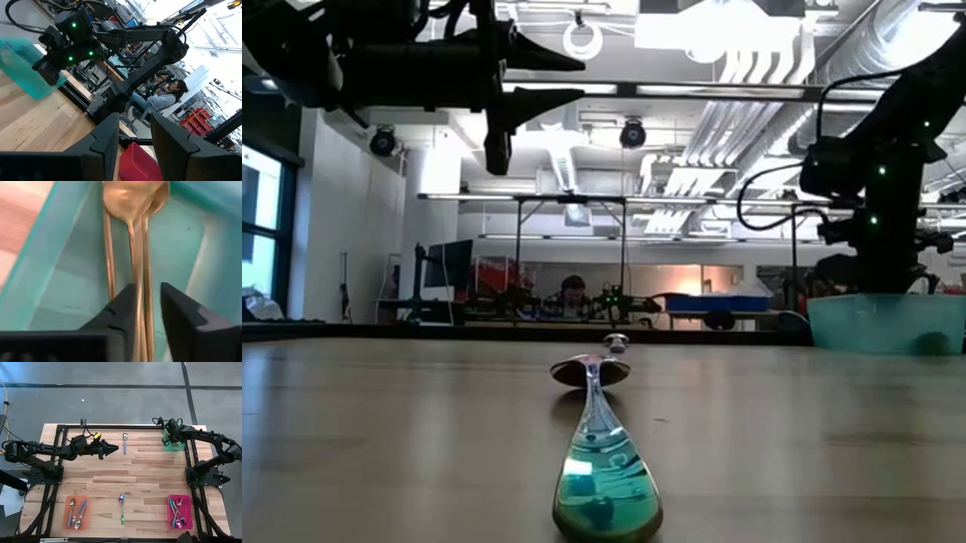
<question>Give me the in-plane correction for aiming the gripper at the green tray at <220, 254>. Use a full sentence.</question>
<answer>The lateral and vertical move bringing the gripper in line with the green tray at <220, 254> is 7.1 cm to the right and 0.0 cm up.</answer>
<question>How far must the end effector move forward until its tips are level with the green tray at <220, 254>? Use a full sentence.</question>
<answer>The along-axis distance from the fingertips to the green tray at <220, 254> works out to 6.7 cm.</answer>
